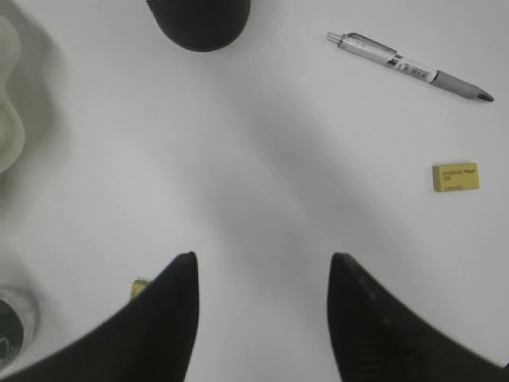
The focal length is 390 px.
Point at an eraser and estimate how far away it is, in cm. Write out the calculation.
Location: (455, 177)
Endpoints: (454, 164), (457, 190)
Size in the image = sqrt((457 - 454)**2 + (190 - 164)**2) = 26 px
Physical size ~ 2.1 cm
Depth = focal length * physical size / size in the image = 390 * 2.1 / 26 = 31.5 cm
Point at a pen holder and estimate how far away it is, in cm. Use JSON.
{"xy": [200, 19], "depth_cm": 25.7}
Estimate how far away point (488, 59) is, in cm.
32.5
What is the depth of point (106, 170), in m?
0.312
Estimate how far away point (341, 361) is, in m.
0.106
